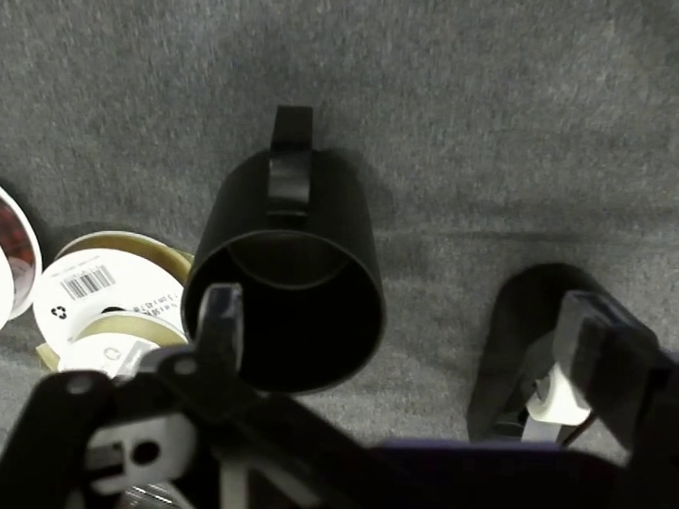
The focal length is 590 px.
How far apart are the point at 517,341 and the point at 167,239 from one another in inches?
7.93

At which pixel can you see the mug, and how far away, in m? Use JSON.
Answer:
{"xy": [302, 302], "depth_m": 0.322}

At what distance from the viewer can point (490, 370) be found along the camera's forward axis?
359 mm

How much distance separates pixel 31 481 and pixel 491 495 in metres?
0.066

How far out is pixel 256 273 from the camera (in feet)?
1.088

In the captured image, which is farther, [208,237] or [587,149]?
[587,149]

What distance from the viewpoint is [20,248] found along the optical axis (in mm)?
315

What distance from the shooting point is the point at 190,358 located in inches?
4.51

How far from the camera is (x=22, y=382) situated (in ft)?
1.289

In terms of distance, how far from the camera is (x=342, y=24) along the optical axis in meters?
0.281

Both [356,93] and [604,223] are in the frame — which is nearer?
[356,93]

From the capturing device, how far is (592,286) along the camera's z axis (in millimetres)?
338

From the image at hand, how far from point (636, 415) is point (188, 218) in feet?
0.835

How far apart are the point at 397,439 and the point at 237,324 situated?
317 mm

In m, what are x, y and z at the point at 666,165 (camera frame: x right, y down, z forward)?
(0.168, -0.046, 0.320)

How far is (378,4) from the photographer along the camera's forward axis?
10.89 inches

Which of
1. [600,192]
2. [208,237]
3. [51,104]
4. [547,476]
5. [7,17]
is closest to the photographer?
[547,476]

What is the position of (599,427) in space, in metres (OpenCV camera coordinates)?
(0.174, 0.116, 0.416)
